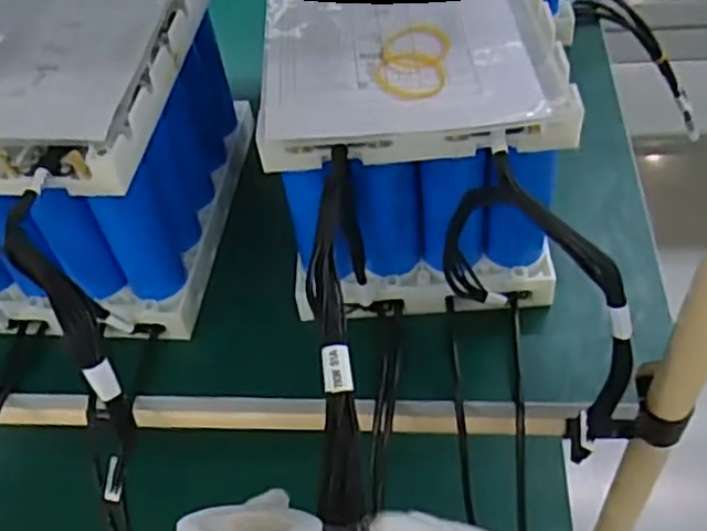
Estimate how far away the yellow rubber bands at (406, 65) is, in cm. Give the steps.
Edges: (373, 70), (446, 71)
Actual size ≈ 4.2 cm
Apparent size = √((446 - 373)² + (71 - 70)²) = 73 px
Focal length ≈ 750 px
Distance = focal length · actual size / apparent size = 750 · 4.2 / 73 = 43.2 cm
